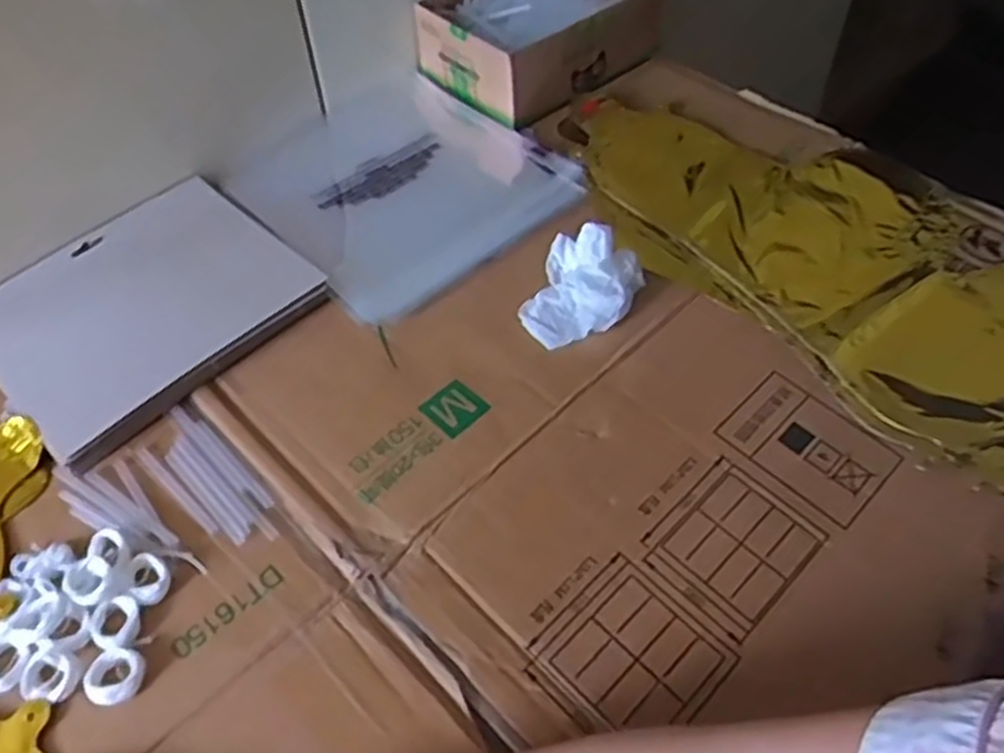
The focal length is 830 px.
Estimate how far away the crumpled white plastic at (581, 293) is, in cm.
56.4
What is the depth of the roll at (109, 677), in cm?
41.3
